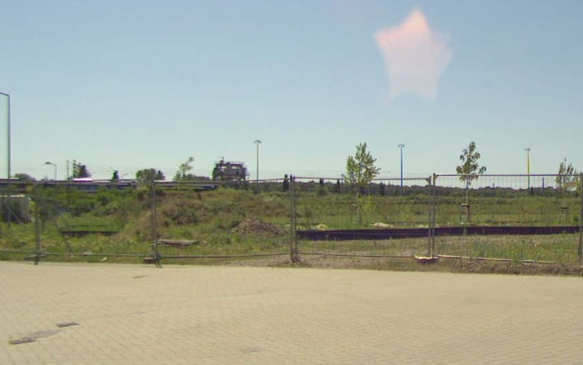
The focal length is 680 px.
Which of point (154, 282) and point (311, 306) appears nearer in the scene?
point (311, 306)

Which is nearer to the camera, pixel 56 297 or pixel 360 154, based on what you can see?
pixel 56 297

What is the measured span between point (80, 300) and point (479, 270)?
7384mm

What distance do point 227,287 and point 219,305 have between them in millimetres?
2160

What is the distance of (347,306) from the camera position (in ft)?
30.5

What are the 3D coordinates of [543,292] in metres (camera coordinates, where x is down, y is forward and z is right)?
(1.62, 9.87, 3.86)

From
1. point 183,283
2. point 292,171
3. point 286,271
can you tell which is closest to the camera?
point 183,283

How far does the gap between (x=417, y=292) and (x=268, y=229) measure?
50.2ft

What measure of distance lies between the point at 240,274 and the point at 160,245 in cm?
721

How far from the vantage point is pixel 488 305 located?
8772 millimetres

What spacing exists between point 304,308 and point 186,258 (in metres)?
8.35

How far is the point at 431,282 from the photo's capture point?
37.9ft

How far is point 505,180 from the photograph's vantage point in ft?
46.4

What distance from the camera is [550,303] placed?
869 cm

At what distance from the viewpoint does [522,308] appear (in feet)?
27.4

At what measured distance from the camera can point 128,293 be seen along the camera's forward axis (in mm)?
11771

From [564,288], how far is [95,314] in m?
6.97

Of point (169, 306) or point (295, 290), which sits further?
point (295, 290)

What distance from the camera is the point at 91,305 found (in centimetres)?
1061

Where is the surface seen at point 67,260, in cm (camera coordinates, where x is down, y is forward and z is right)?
(185, 1777, -537)

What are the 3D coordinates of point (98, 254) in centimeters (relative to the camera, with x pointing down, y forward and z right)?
(173, 1785, -468)

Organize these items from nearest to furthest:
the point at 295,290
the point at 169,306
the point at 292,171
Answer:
the point at 169,306, the point at 295,290, the point at 292,171

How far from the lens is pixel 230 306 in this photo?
959 centimetres
